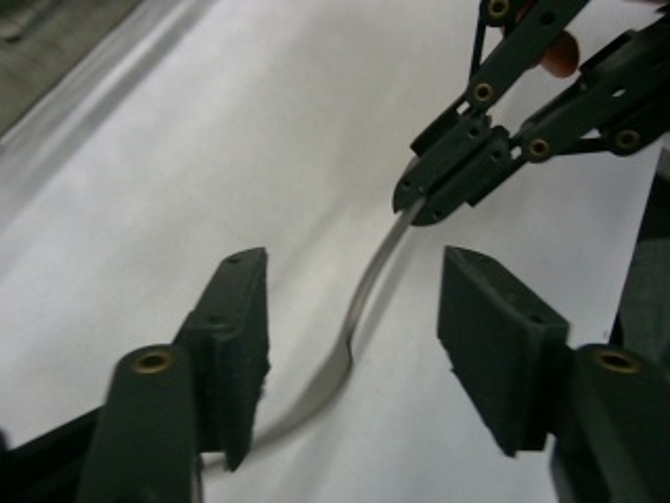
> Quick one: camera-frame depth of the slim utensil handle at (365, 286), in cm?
Roughly 18.3 cm from the viewpoint.
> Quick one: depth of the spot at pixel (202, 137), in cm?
Roughly 18.9 cm from the viewpoint.
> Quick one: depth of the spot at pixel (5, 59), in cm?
Roughly 15.1 cm from the viewpoint.
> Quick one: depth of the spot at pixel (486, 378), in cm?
Roughly 8.3 cm from the viewpoint.
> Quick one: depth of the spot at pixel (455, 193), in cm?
Roughly 15.3 cm from the viewpoint.
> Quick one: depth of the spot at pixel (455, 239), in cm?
Roughly 19.9 cm from the viewpoint.
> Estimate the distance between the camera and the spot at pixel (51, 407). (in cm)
Approximately 14.6 cm.
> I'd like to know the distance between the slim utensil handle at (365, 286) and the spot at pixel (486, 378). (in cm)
Around 10.2 cm.
